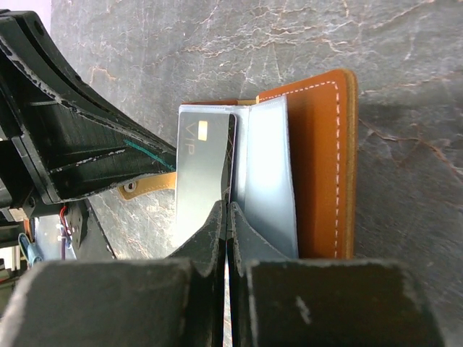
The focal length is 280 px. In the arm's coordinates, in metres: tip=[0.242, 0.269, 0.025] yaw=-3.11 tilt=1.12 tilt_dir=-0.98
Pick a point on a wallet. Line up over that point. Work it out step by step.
Wallet: at (322, 106)
Going straight down, the gripper lands at: (247, 205)
Error right in the picture ≈ 0.062 m
Error up in the picture ≈ 0.041 m
Picture right, in the arm's axes = (cos(yaw), sin(yaw)) = (cos(-3.11), sin(-3.11)) = (-1.000, -0.032)
Picture up, in the arm's axes = (-sin(yaw), cos(yaw)) = (0.032, -1.000)
Move = error right * picture right + error up * picture up = 0.062 * (-1.000, -0.032) + 0.041 * (0.032, -1.000) = (-0.061, -0.043) m
New position = tip + move = (0.242, 0.269) + (-0.061, -0.043) = (0.181, 0.226) m
Distance to move = sqrt((-0.061)^2 + (-0.043)^2) = 0.075 m
Lined up before the move (within 0.02 m)? 0.075 >= 0.02, so no
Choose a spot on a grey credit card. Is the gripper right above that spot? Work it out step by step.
Grey credit card: at (206, 134)
Going straight down, the gripper lands at: (247, 205)
Error right in the picture ≈ -0.017 m
Error up in the picture ≈ 0.041 m
Picture right, in the arm's axes = (cos(yaw), sin(yaw)) = (cos(-3.11), sin(-3.11)) = (-1.000, -0.032)
Picture up, in the arm's axes = (-sin(yaw), cos(yaw)) = (0.032, -1.000)
Move = error right * picture right + error up * picture up = -0.017 * (-1.000, -0.032) + 0.041 * (0.032, -1.000) = (0.018, -0.040) m
New position = tip + move = (0.242, 0.269) + (0.018, -0.040) = (0.260, 0.229) m
Distance to move = sqrt(0.018^2 + (-0.040)^2) = 0.044 m
Lined up (within 0.02 m)? 0.044 >= 0.02, so no
